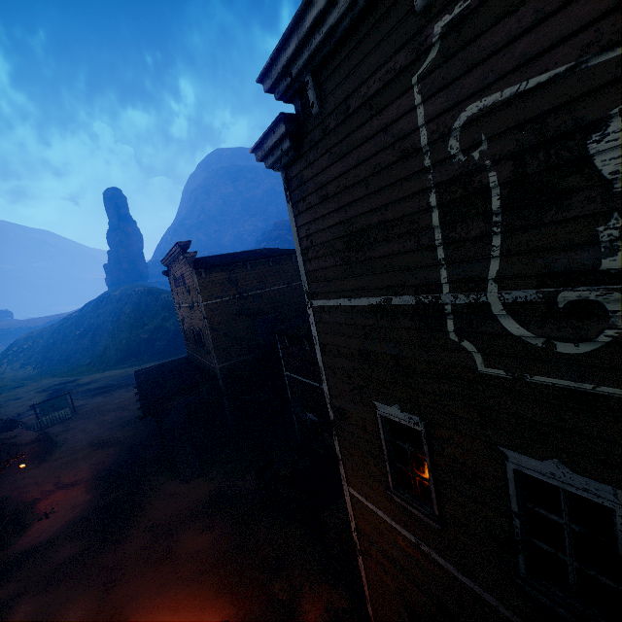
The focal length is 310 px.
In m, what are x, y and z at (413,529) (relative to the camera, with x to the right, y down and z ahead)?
(1.67, 3.54, 5.05)

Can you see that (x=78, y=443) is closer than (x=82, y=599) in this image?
No

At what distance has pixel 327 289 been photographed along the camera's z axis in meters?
5.54

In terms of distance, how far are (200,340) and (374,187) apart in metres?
19.3

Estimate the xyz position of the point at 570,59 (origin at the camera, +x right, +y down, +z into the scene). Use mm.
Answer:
(1889, -1825, 2260)

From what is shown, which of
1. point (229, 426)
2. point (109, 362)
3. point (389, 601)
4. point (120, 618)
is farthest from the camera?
point (109, 362)

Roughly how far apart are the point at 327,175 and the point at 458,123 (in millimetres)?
2182

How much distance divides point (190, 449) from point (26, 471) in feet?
43.4

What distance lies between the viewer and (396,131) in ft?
11.9

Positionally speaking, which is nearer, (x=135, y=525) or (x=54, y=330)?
(x=135, y=525)

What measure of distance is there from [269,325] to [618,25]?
2823cm

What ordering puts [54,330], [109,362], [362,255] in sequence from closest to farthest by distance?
[362,255] < [109,362] < [54,330]

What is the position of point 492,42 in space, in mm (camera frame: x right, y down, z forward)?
(1537, -2278, 2637)

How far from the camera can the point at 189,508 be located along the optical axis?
14.5m

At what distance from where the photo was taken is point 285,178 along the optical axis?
580cm

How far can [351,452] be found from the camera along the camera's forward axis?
20.2 ft

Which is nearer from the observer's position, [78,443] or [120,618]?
[120,618]

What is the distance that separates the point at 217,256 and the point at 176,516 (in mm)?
14704

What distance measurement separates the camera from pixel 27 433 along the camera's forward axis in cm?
2406

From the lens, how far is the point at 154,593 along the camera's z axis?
34.8ft

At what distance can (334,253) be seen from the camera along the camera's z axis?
512cm

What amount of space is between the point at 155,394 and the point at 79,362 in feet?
183

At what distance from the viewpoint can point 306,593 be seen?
959cm
